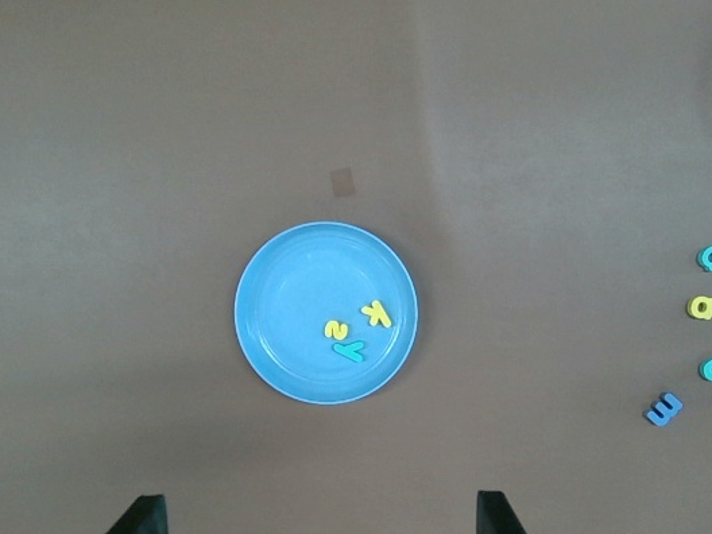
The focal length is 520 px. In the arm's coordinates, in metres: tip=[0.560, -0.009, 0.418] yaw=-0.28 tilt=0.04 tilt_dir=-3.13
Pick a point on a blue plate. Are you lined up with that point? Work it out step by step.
Blue plate: pixel (316, 273)
Going straight down, the gripper lands at: (361, 324)
Gap right in the image ≈ -0.049 m
Gap up in the image ≈ 0.058 m
Image right, in the arm's axes = (cos(yaw), sin(yaw)) = (cos(-0.28), sin(-0.28)) = (0.961, -0.276)
Image up, in the arm's axes = (-sin(yaw), cos(yaw)) = (0.276, 0.961)
Move = gap right × image right + gap up × image up = -0.049 × (0.961, -0.276) + 0.058 × (0.276, 0.961) = (-0.031, 0.069) m
Goal = tip + move = (0.560, -0.009) + (-0.031, 0.069) = (0.529, 0.060) m
Length of the move = √((-0.031)² + 0.069²) = 0.076 m
Lined up (within 0.02 m)? 0.076 ≥ 0.02, so no
